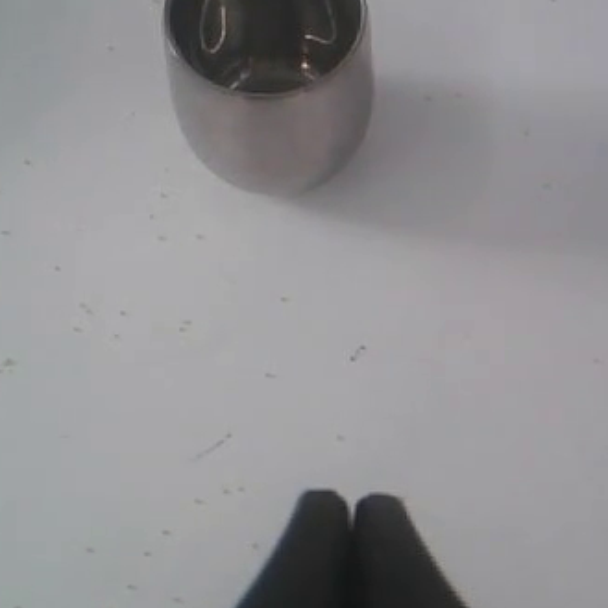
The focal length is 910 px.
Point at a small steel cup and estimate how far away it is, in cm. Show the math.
Location: (265, 10)
Edges: (169, 64), (370, 64)
Size in pixels = 370 − 169 = 201 px
Actual size ≈ 7.0 cm
Distance = focal length × actual size / size in pixels = 910 × 7.0 / 201 = 31.7 cm
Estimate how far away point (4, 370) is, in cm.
34.3
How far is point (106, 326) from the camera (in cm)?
34.9
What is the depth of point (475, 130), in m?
0.382
